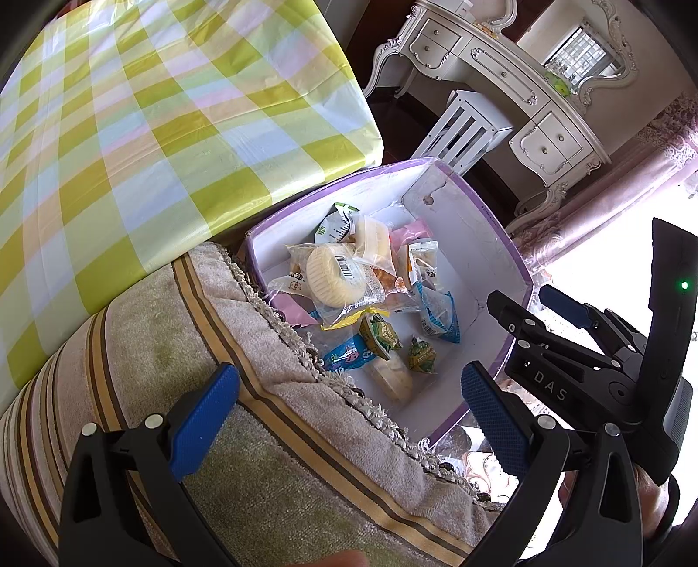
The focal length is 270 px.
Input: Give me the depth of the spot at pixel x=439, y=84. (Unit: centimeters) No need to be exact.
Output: 128 cm
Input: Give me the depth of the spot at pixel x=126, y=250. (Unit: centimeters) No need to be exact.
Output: 14 cm
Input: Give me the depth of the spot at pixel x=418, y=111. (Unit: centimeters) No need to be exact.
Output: 150 cm
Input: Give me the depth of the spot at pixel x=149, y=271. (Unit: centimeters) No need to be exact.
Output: 15 cm
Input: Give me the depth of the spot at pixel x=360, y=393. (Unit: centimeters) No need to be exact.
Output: 14 cm
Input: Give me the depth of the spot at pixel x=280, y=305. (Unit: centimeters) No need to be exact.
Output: 26 cm
